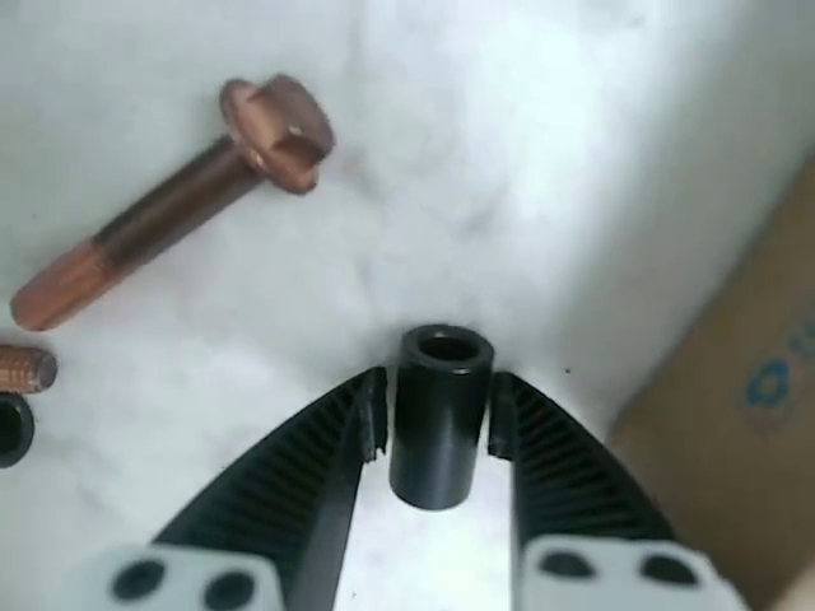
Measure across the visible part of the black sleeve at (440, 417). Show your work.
Actual size ≈ 4.6 cm
Edge pixels: (434, 509), (447, 325)
Size in pixels = sqrt((447 - 434)^2 + (509 - 325)^2) = 184 px
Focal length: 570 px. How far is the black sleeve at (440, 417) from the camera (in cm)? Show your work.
Depth = focal length * actual size / size in pixels = 570 * 4.6 / 184 = 14.2 cm
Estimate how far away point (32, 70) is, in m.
0.13
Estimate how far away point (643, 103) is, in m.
0.13
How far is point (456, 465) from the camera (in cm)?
13.8
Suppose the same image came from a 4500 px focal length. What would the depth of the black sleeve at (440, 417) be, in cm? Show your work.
Depth = focal length * actual size / size in pixels = 4500 * 4.6 / 184 = 112.5 cm
